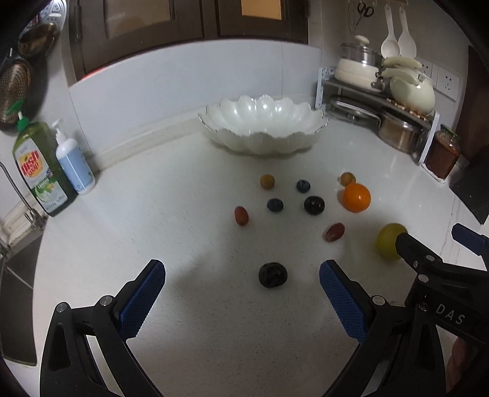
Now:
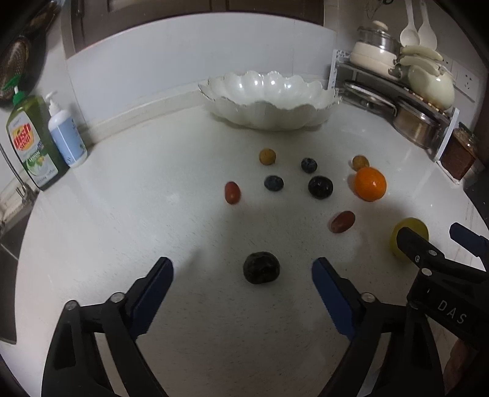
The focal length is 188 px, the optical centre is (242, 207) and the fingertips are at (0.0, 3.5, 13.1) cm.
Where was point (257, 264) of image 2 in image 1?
[269, 272]
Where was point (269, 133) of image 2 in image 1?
[266, 158]
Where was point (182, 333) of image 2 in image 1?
[213, 333]
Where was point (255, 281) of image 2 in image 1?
[269, 285]
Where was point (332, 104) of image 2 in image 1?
[320, 128]
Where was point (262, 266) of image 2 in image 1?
[273, 274]
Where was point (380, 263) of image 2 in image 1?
[368, 263]
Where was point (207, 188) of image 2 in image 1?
[217, 212]
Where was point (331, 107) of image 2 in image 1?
[319, 130]
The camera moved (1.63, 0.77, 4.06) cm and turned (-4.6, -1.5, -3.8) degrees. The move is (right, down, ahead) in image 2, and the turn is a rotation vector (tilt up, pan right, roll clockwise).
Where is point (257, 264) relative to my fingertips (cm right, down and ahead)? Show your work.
Match in image 1: (269, 272)
Lens distortion: small
Corrected for the turn = (269, 272) rotated by (4.6, 1.5, 3.8) degrees = (270, 257)
Shift in x = 270 − 257 = 13 px
Pixels from centre = 270 − 242 = 28 px
Depth = (focal length × move right − pixels from centre × move ahead) ÷ shift = (188 × 1.63 − 28 × 4.06) ÷ 13 = (306.44 − 113.68) ÷ 13 = 192.76 ÷ 13 = 14.8 cm
Right of the camera ≈ 1.3 cm
Down from the camera ≈ 4.7 cm
From the fingertips = (right, down, depth) − fingertips = (1.3, 4.7, 14.8) − (0.0, 3.5, 13.1) = (1.3, 1.2, 1.7) cm
Would the fingertips close on that exact spot? maybe
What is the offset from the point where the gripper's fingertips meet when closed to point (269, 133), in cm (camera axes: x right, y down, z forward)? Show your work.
Match in image 1: (266, 158)
Lens distortion: too large to triangulate
Estimated depth ≈ 30.5 cm
Right of the camera ≈ 4.7 cm
Down from the camera ≈ -12.7 cm
From the fingertips = (right, down, depth) − fingertips = (4.7, -12.7, 30.5) − (0.0, 3.5, 13.1) = (4.7, -16.2, 17.4) cm
Would the fingertips close on that exact spot? no
